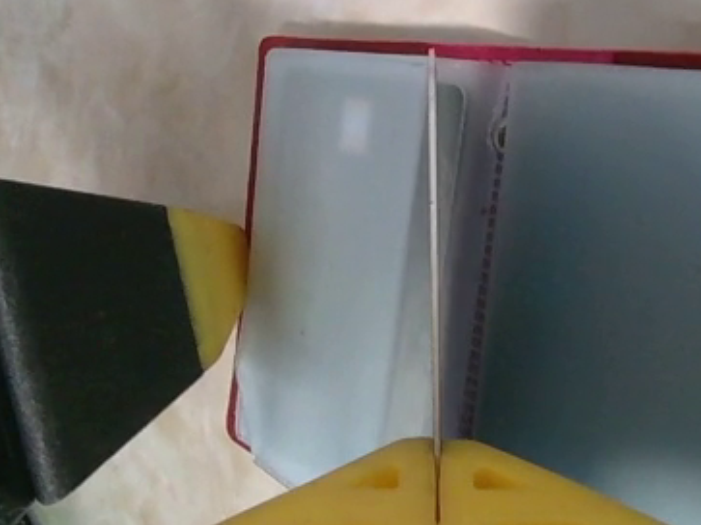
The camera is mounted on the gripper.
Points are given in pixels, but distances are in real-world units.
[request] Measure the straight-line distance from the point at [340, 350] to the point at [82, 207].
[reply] 0.056 m
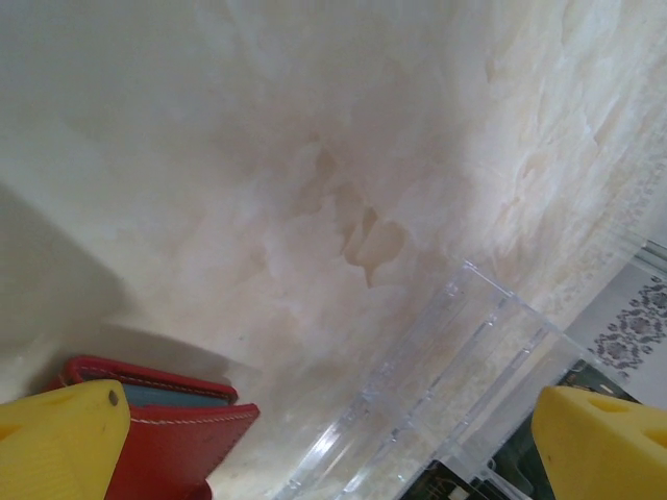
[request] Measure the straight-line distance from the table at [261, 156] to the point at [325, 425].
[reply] 0.187 m
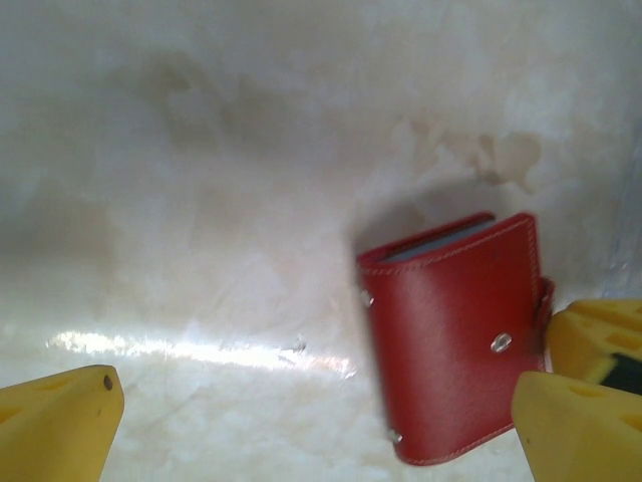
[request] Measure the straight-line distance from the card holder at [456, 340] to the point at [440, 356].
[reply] 0.009 m
